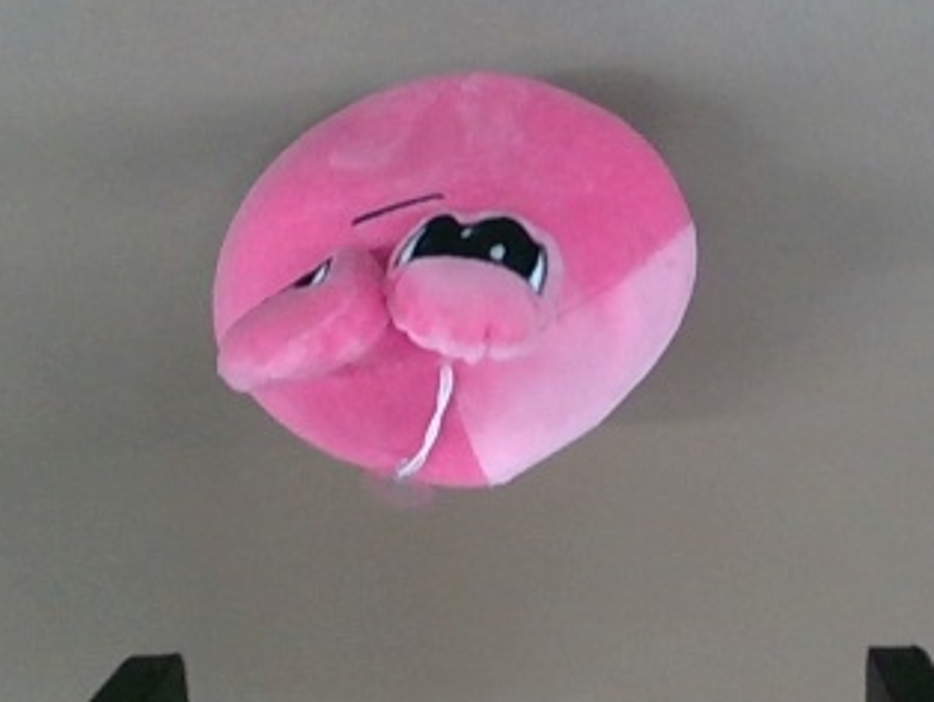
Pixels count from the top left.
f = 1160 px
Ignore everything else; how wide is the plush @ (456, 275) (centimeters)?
16.0cm
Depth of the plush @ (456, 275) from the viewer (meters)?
0.353m
